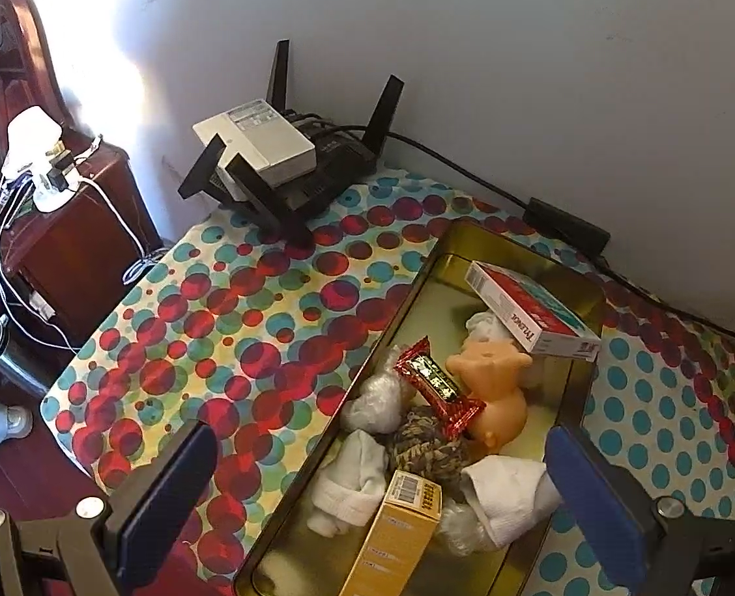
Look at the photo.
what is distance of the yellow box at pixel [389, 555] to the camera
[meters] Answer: 0.173 metres.
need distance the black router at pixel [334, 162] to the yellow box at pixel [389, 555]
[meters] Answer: It comes to 0.358 metres.
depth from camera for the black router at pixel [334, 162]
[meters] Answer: Looks like 0.400 metres.
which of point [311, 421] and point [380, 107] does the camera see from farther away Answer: Point [380, 107] lies farther out.
